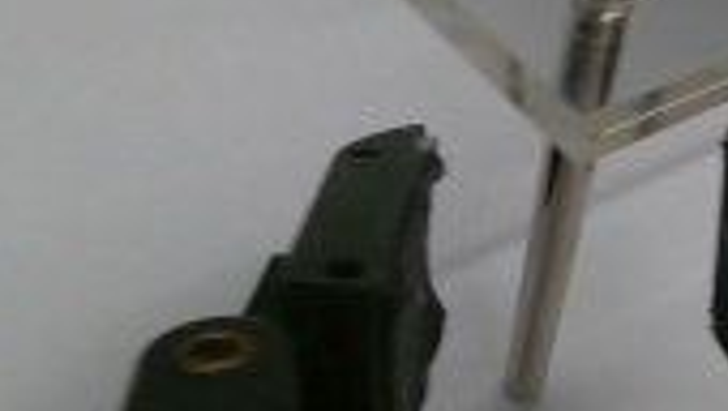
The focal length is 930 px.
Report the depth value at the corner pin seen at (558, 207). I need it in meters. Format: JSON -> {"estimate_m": 0.092}
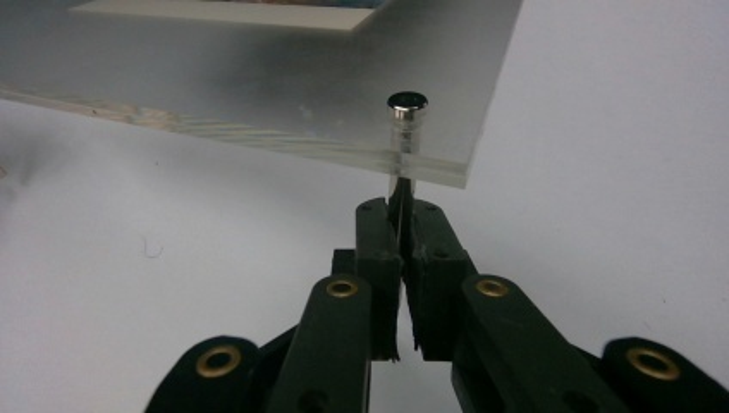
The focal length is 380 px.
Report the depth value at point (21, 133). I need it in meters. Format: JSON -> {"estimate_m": 0.226}
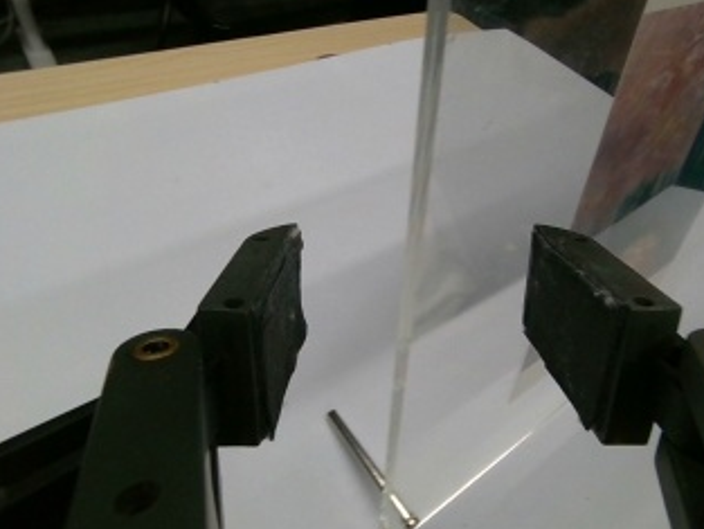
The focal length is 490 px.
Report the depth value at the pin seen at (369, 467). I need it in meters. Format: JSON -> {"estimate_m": 0.246}
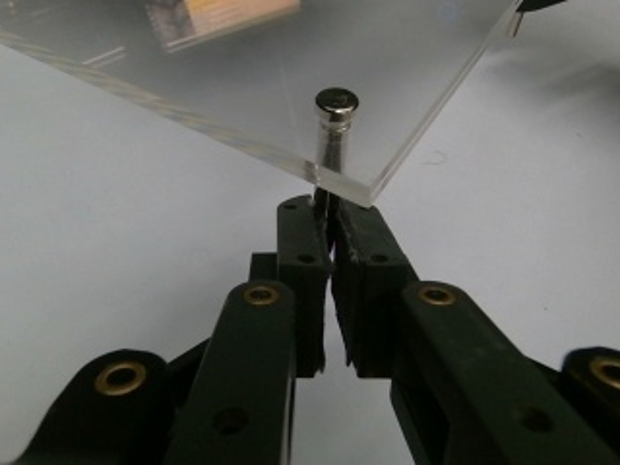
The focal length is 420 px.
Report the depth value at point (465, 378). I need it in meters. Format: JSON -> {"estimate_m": 0.055}
